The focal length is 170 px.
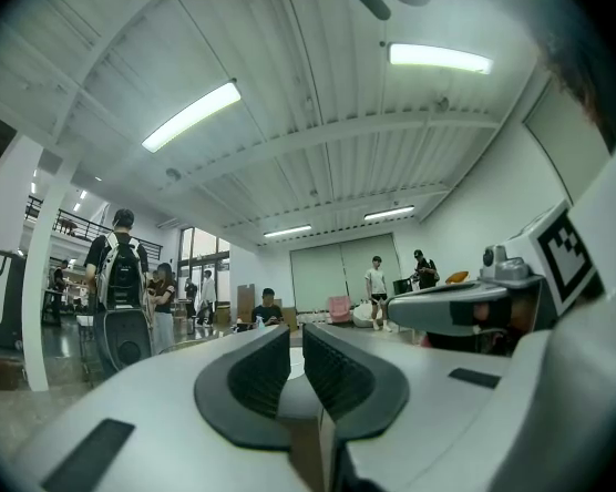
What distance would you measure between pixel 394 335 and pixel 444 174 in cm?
337.2

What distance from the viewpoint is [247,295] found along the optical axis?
5032mm

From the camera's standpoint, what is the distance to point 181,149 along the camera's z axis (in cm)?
157.8

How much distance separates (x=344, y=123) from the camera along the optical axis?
1.65 metres

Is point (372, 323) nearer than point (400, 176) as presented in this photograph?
No

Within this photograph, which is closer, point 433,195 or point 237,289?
point 433,195

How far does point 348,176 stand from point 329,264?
3088 millimetres

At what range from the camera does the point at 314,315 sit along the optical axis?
183.08 inches

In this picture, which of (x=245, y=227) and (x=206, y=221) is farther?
(x=245, y=227)

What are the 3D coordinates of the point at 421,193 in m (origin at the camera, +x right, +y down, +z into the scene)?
(2.471, -1.134, 3.196)

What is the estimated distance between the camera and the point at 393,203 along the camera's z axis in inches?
151.40

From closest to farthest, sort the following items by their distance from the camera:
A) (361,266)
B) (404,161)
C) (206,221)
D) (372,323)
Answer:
(404,161) < (206,221) < (372,323) < (361,266)

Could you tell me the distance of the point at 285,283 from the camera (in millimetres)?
5067

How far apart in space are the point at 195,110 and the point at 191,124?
0.539 ft

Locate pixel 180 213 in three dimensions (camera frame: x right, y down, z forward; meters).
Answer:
(-2.330, -0.607, 2.545)

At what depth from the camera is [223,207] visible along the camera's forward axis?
3.06 metres

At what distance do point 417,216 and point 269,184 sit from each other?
470.3 cm

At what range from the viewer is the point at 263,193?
2.85 metres

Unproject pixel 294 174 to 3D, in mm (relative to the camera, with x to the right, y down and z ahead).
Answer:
(-208, -1125, 2497)

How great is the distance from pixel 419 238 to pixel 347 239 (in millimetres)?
2298

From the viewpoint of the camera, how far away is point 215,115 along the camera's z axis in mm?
1331

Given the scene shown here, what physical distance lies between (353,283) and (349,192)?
113.94 inches

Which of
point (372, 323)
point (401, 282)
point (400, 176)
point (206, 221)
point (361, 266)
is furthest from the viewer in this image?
point (361, 266)
